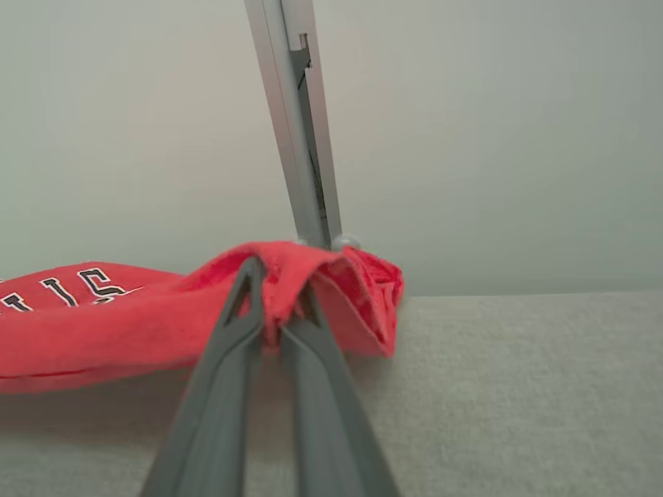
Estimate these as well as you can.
Operator: In this picture, how far from the camera is the surface at [392, 426]?
Robot: 18.2cm
Operator: What distance separates the surface at [657, 78] from the camera?
Robot: 39.3cm
Operator: Find the distance between the surface at [267, 20] and the camera.
Robot: 39.2cm
Operator: What depth does the camera see the surface at [549, 47] at?
Robot: 38.6cm
Operator: What's the camera's distance to the surface at [642, 178]?
Robot: 45.2cm
